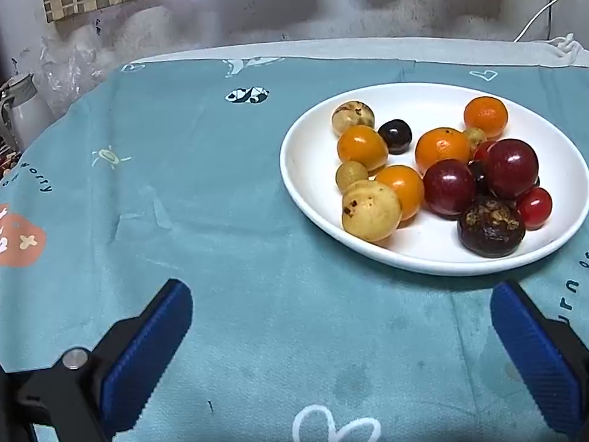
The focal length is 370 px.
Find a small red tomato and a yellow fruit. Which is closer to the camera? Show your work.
Small red tomato: at (535, 206), depth ≈ 23.4 cm
Yellow fruit: at (371, 209), depth ≈ 20.8 cm
Compare the depths: 20.8 < 23.4
Closer: yellow fruit
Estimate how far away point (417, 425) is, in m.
0.151
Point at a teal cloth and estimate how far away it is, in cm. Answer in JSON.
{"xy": [196, 215], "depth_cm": 27.5}
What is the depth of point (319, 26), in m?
1.042
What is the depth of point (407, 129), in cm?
32.6
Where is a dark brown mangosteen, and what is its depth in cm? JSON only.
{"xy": [491, 226], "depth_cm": 21.9}
